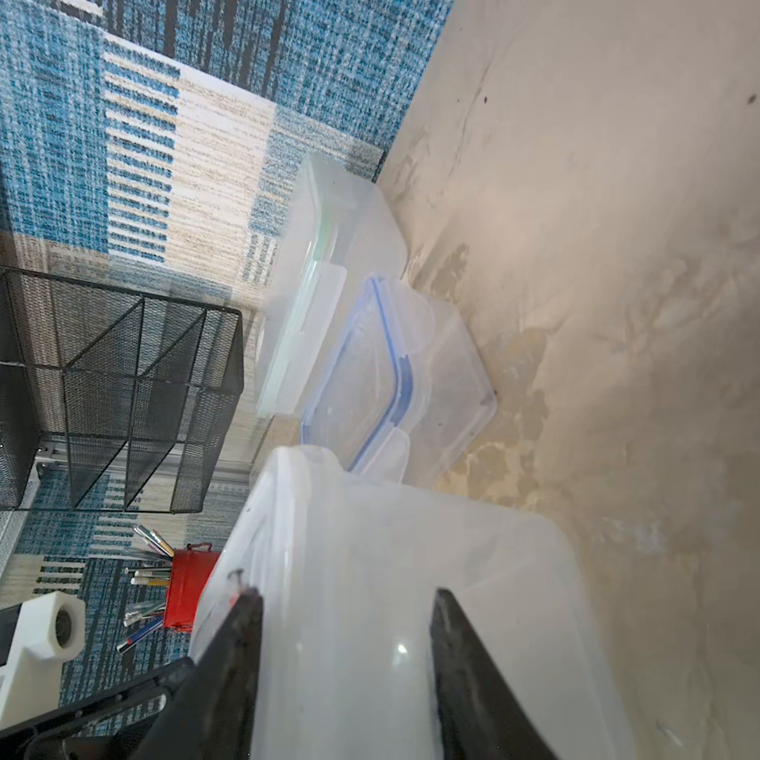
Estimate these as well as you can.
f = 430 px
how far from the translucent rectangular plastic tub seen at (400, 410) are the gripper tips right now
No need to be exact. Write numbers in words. ten centimetres
